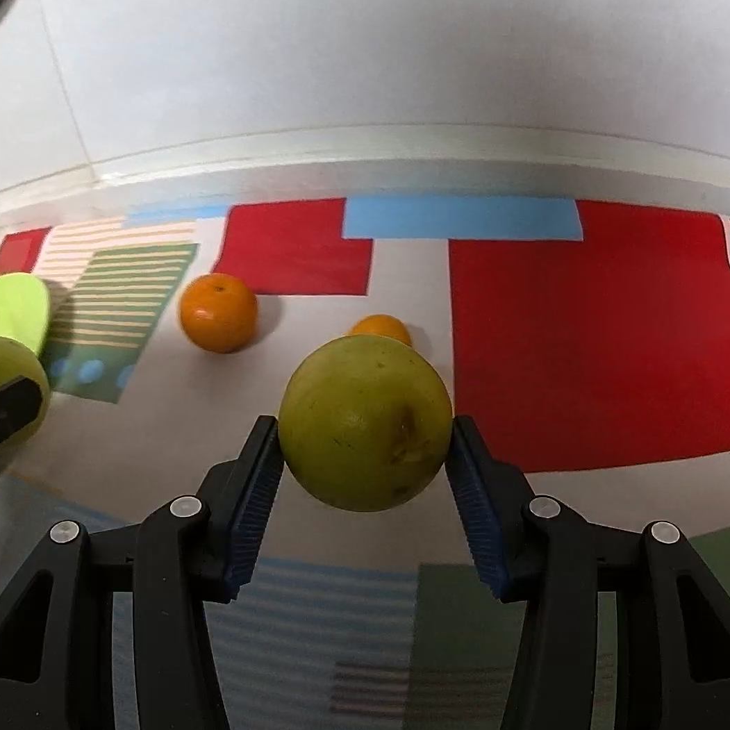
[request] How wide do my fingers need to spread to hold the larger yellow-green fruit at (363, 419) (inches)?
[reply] It's about 1.7 in across.
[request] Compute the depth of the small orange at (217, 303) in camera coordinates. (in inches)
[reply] It's about 7.9 in away.
